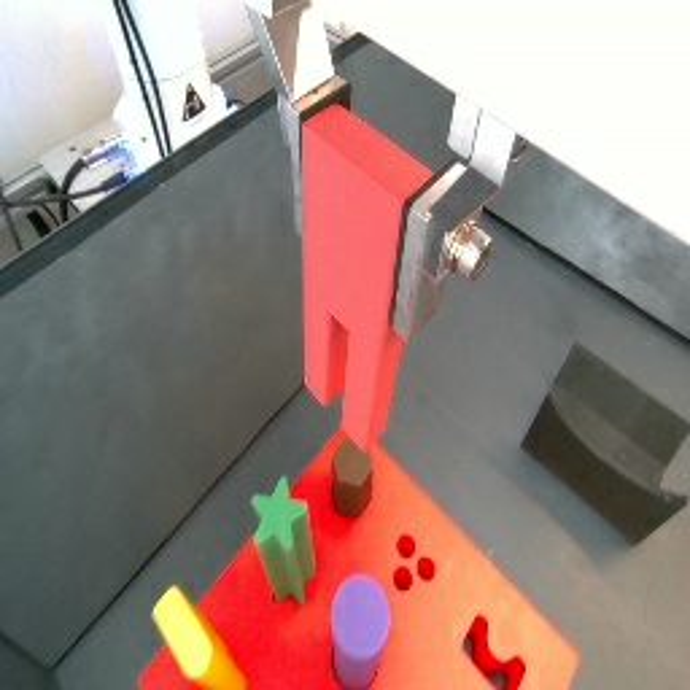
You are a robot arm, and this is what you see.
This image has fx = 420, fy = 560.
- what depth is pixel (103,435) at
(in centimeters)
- around 36.9 centimeters
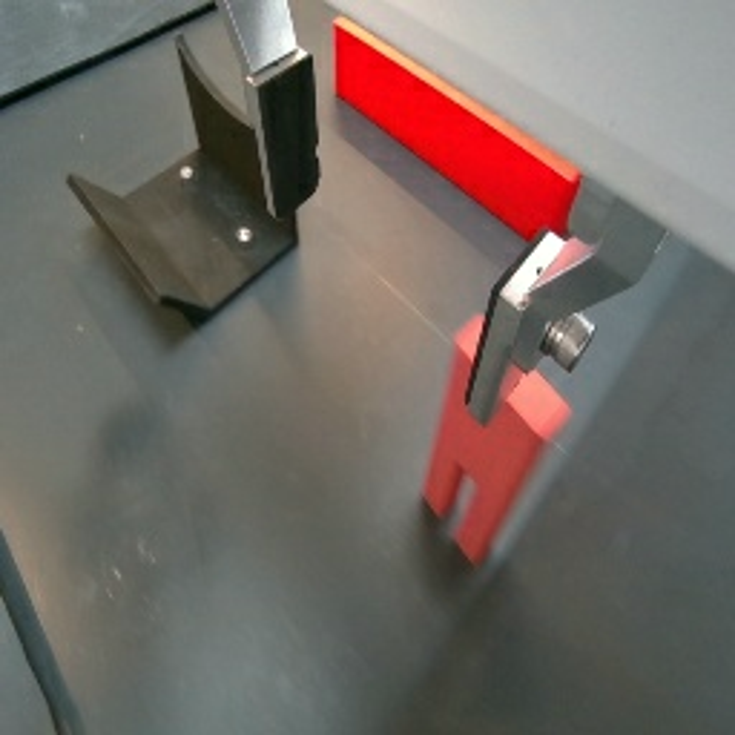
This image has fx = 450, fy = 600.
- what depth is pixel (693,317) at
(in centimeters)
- around 27.0 centimeters
